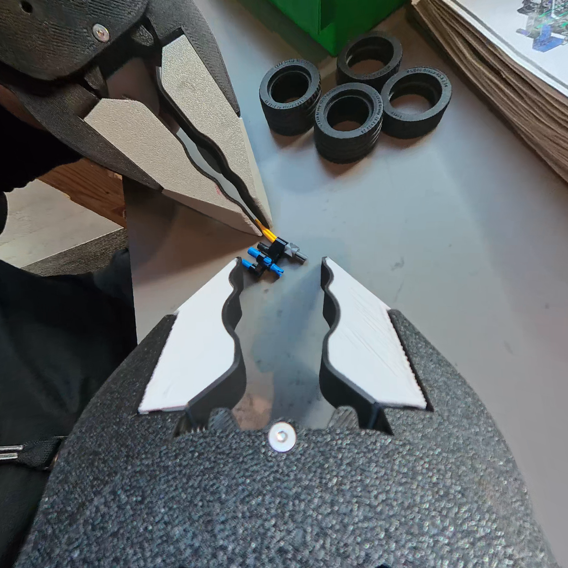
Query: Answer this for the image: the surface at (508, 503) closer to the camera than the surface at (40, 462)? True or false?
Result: True.
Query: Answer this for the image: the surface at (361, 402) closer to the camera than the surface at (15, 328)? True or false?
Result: True.
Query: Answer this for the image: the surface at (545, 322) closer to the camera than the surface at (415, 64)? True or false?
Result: True.
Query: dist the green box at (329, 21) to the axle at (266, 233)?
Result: 14.5 cm.
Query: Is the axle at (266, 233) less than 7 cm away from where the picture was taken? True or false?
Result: False.
